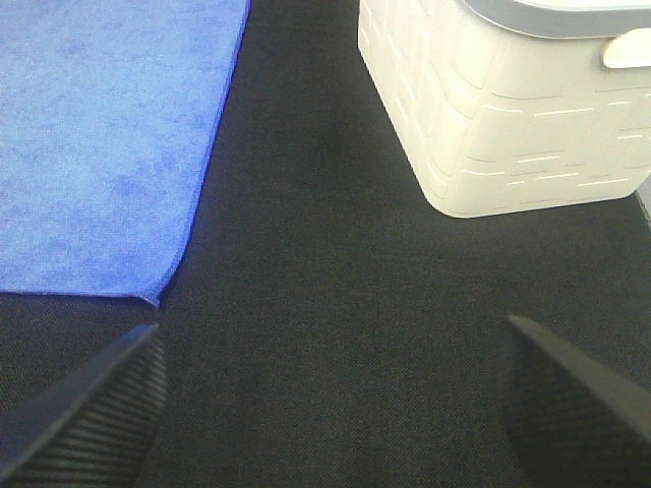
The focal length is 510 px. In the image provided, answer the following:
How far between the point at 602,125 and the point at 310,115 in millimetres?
276

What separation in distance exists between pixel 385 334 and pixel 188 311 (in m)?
0.151

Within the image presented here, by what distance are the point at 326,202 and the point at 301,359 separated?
15.2 centimetres

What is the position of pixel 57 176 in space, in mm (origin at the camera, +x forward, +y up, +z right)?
(473, 46, -247)

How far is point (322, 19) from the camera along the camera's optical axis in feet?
2.154

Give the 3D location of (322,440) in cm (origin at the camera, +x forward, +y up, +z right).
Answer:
(33.7, -14.1, -0.2)

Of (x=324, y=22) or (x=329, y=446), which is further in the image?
(x=324, y=22)

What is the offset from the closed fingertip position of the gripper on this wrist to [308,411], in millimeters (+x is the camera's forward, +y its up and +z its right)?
(228, -95, -12)

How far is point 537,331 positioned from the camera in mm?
106

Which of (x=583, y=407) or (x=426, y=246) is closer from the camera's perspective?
(x=583, y=407)

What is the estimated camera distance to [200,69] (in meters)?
0.582

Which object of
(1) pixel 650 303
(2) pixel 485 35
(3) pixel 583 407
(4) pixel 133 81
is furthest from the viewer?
(4) pixel 133 81

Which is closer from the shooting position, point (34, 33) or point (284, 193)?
point (284, 193)

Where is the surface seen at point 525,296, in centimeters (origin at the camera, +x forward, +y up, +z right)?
(41.2, -5.6, 16.1)

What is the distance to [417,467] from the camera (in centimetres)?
32.9

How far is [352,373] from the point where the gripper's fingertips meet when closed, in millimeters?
258

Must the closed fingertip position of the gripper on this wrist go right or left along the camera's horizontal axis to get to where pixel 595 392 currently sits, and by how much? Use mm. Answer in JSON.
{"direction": "right", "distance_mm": 43}

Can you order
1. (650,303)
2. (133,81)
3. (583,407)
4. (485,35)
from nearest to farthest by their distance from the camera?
(583,407)
(485,35)
(650,303)
(133,81)

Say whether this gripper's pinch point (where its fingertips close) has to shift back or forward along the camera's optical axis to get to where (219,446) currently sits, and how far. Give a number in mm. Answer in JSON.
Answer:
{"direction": "forward", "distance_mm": 212}

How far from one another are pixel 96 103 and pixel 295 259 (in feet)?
0.950

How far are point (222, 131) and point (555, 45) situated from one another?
1.054 feet

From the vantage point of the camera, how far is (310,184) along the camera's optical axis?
1.570 feet

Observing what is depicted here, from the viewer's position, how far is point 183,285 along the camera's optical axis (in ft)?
1.331

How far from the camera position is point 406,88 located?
1.549ft

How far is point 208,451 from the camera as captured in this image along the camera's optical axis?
33.0cm

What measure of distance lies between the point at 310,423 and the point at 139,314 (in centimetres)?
15.3

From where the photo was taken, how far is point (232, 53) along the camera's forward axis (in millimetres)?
604
